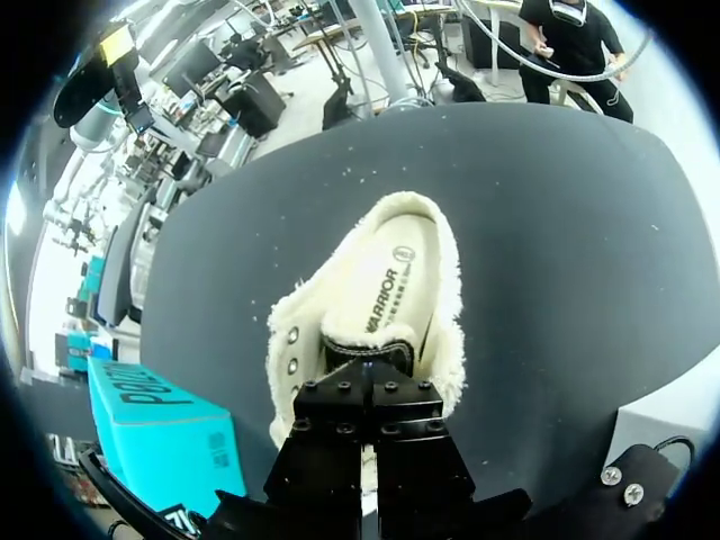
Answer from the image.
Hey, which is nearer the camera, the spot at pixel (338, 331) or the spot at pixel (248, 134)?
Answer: The spot at pixel (338, 331).
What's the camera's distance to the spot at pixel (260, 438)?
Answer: 195 mm.
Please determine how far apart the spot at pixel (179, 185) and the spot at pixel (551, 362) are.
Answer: 2665 mm.
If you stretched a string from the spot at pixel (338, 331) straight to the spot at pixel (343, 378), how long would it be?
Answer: 34 mm.
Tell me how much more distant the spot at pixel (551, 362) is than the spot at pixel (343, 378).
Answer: 46 mm.
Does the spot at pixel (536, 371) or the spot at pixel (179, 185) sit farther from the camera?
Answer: The spot at pixel (179, 185).
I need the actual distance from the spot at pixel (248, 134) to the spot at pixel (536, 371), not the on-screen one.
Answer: 2455 mm.
